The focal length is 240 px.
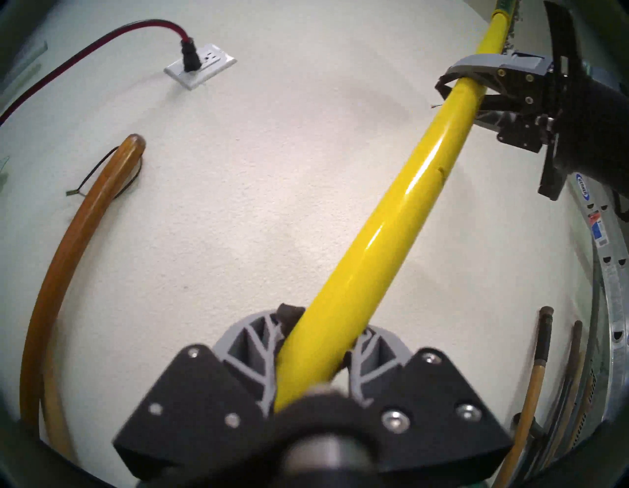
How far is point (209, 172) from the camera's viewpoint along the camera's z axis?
34.1 cm

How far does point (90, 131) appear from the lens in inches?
11.38

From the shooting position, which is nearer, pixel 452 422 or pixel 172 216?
pixel 452 422

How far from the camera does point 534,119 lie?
124mm

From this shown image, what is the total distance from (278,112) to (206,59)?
16.4 cm

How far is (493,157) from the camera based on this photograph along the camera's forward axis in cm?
63.4

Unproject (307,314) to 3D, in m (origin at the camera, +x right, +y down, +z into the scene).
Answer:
(-0.002, 0.031, 0.103)

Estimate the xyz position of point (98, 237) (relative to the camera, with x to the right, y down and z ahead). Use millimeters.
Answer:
(-276, -6, 271)

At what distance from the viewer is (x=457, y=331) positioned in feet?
1.434

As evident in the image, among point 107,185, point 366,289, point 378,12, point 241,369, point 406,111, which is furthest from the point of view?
point 378,12

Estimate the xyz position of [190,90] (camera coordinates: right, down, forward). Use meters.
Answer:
(-0.201, -0.251, 0.358)

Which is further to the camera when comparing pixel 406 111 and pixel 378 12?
pixel 378 12

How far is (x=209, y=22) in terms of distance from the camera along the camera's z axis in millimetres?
406

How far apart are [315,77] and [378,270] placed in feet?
1.633

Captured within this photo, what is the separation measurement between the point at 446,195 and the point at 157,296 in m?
0.571

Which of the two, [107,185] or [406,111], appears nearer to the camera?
[107,185]

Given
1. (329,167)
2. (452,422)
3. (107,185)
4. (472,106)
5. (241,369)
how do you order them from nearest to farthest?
(452,422), (241,369), (472,106), (107,185), (329,167)

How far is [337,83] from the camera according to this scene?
0.475m

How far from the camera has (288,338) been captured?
10.0 cm

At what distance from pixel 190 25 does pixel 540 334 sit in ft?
3.637

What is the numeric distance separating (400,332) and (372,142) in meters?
0.362

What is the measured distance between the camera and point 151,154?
12.48 inches

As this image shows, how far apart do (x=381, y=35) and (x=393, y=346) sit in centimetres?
82.7
